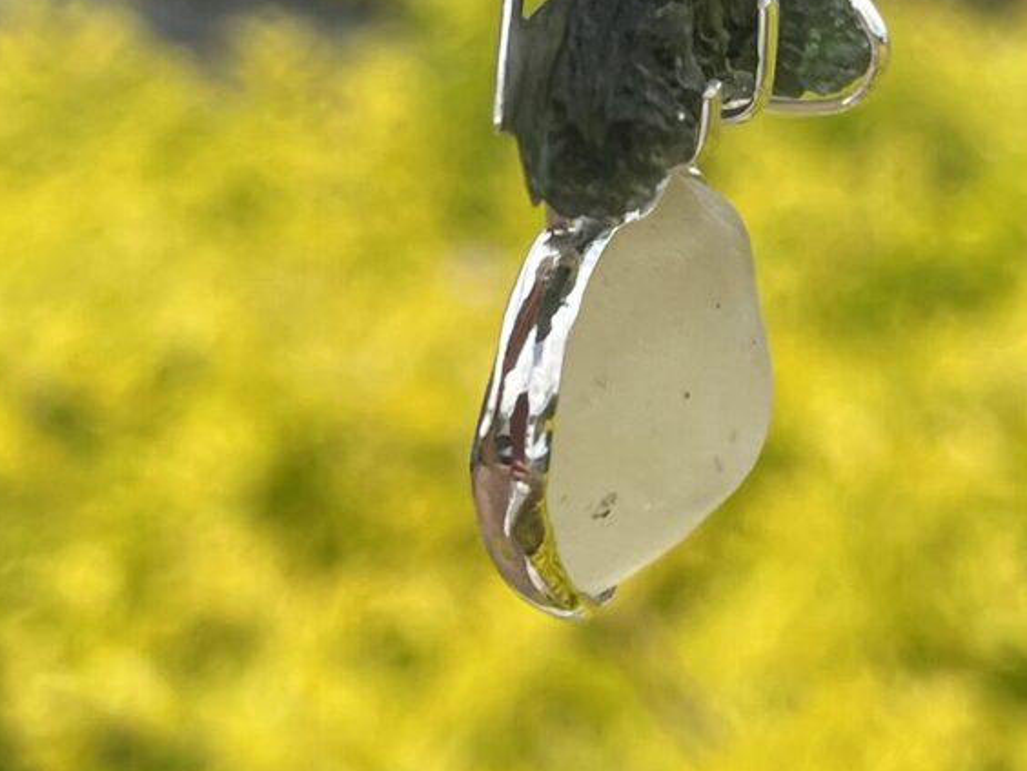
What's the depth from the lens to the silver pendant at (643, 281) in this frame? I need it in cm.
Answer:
The depth is 12.2 centimeters.
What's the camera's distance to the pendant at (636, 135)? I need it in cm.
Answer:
Looks like 12.0 centimeters.
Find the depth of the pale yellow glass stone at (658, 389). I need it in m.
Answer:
Depth: 0.122 meters.
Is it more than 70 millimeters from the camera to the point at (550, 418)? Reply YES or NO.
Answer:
YES
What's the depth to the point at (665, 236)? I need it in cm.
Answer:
It's about 12.3 centimeters away.
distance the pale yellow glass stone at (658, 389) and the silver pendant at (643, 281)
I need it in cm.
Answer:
0.5 centimeters or so.
